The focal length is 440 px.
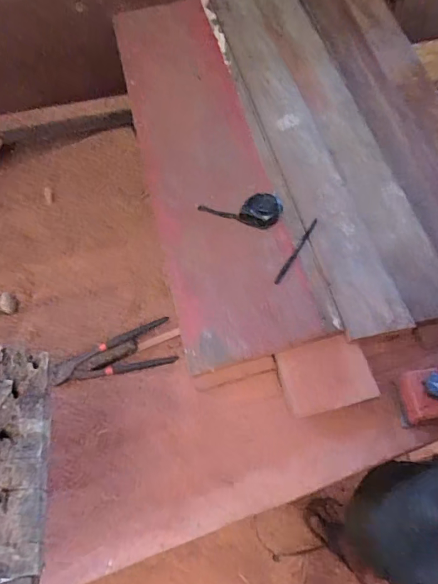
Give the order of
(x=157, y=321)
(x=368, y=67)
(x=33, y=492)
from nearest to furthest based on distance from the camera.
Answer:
1. (x=33, y=492)
2. (x=157, y=321)
3. (x=368, y=67)

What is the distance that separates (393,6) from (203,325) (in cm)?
132.1

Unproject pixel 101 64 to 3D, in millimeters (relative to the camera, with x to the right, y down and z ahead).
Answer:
(-314, -612, 1137)

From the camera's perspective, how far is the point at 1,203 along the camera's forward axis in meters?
1.118

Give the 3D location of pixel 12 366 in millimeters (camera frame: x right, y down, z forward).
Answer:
(-115, 41, 255)

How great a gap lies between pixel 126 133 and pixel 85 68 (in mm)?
231

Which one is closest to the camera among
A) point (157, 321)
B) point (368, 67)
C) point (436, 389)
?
point (436, 389)

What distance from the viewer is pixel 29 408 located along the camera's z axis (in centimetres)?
24.7

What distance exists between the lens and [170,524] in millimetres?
689

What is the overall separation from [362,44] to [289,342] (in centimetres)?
75.7

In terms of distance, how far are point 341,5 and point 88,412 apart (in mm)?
1084

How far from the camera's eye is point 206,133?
35.25 inches

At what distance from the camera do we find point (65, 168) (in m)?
1.196

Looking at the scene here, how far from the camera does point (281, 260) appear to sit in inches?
30.67

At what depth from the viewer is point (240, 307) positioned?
0.761 m

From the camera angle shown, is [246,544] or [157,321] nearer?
[157,321]

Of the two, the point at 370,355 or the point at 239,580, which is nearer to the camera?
the point at 370,355

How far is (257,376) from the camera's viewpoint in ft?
2.518

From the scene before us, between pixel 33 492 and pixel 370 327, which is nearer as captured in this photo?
pixel 33 492

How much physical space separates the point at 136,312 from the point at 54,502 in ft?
1.094

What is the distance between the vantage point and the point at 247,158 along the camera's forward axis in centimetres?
88.9

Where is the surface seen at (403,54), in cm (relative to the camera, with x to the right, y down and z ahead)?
(47.3, -60.9, 105.7)

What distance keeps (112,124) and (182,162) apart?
0.418 metres
